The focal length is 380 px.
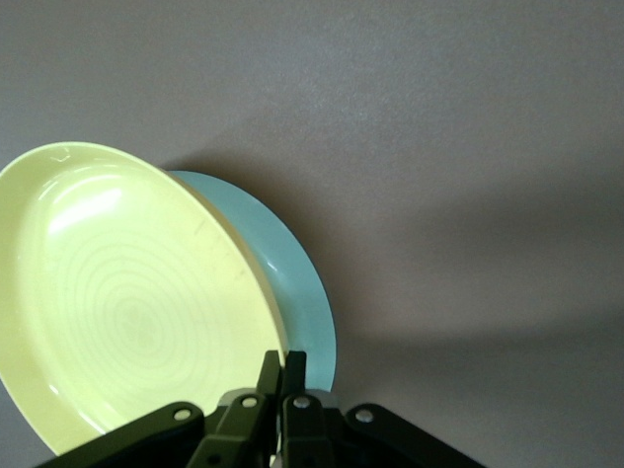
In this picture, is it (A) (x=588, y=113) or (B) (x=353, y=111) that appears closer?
(A) (x=588, y=113)

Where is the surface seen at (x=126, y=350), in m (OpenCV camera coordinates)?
(-0.101, 0.063, 0.207)

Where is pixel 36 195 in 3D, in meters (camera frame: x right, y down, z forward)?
(-0.141, -0.020, 0.195)

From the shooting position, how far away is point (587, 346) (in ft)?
0.500

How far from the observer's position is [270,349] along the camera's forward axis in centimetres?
16.9

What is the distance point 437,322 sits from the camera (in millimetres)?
174

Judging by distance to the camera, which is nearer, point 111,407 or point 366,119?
point 366,119

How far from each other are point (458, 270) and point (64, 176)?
0.631ft

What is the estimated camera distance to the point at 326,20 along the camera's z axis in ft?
0.549

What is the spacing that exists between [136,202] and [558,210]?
18.1 centimetres

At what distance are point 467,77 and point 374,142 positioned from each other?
4.4 centimetres

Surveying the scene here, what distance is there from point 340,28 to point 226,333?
14.6cm

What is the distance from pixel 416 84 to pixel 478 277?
0.283 ft

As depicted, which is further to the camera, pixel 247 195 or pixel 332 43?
pixel 247 195

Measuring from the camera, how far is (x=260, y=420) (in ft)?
0.359

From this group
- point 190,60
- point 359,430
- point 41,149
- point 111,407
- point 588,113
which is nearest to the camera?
point 359,430

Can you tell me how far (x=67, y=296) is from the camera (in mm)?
212

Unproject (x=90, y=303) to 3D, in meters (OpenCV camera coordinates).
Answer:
(-0.121, 0.038, 0.208)

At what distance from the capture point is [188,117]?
203 mm

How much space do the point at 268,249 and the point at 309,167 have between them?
45 mm

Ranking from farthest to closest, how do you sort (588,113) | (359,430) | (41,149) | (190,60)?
1. (190,60)
2. (41,149)
3. (588,113)
4. (359,430)

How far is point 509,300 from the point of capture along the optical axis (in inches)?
6.31

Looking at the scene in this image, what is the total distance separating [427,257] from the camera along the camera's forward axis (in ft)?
0.558
